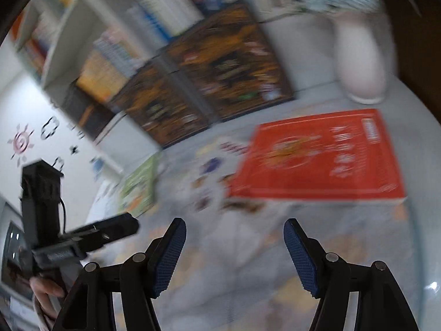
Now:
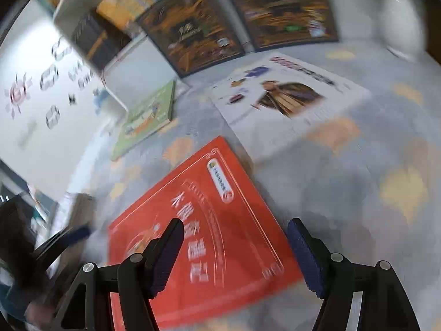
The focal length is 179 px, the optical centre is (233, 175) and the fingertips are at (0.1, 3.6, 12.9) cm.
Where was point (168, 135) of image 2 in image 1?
[153, 219]
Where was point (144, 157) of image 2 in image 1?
[137, 236]
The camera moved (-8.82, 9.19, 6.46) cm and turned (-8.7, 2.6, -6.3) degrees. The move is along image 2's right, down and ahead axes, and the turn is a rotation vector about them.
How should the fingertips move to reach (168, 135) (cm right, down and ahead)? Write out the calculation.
Match in image 1: (153, 219)
Lens distortion: too large to triangulate
Depth ≈ 28.9 cm
Right of the camera ≈ -11.3 cm
Down from the camera ≈ -6.9 cm
Offset = (right, down, depth) - fingertips = (-11.3, -6.9, 28.9) - (0.1, 3.6, 12.9) = (-11.4, -10.5, 16.0) cm
If I closed now, would that point be between the fingertips? no
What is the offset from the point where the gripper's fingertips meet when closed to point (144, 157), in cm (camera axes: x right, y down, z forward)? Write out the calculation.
Match in image 1: (137, 236)
Lens distortion: too large to triangulate
Depth ≈ 28.8 cm
Right of the camera ≈ -15.9 cm
Down from the camera ≈ -3.2 cm
Offset = (right, down, depth) - fingertips = (-15.9, -3.2, 28.8) - (0.1, 3.6, 12.9) = (-16.0, -6.8, 15.9) cm
If I closed now, would that point be between the fingertips? no
